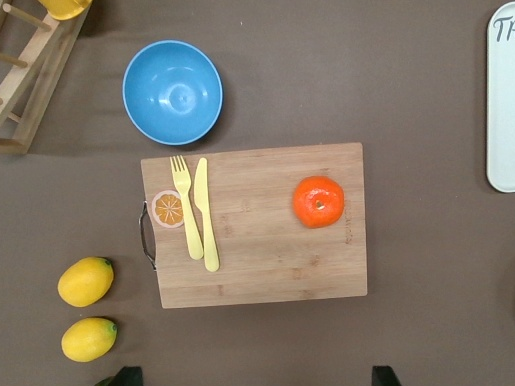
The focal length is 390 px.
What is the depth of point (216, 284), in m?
0.616
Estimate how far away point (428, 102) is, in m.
0.573
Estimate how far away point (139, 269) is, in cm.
62.6
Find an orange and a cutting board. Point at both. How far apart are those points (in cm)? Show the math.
Orange: pixel (318, 196), depth ≈ 53.1 cm
Cutting board: pixel (276, 259), depth ≈ 60.7 cm
Offset across the image ≈ 10.9 cm
Depth offset = 60.7 − 53.1 = 7.6 cm
Total distance = √(offset across the image² + depth offset²) = √(10.9² + 7.6²) = 13.3 cm
